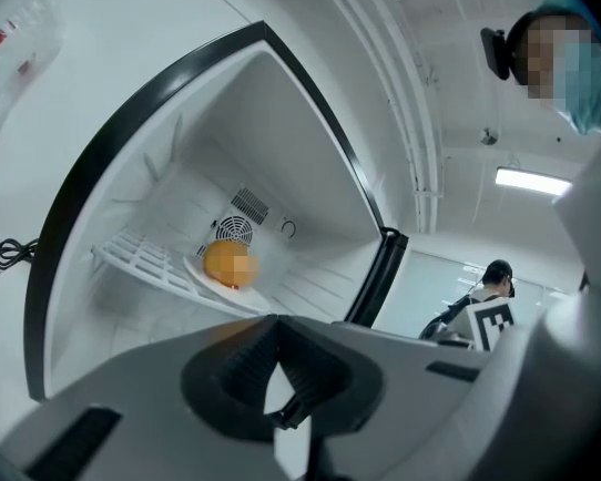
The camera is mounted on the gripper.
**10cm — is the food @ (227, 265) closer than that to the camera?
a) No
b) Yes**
a

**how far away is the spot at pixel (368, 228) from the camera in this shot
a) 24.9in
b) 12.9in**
b

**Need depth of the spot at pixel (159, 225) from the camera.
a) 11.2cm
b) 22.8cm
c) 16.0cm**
b

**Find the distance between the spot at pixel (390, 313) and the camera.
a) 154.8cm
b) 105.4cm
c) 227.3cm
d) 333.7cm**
c

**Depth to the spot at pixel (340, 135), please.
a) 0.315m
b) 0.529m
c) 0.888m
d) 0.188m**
d

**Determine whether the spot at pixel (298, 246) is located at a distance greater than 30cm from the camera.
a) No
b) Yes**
b

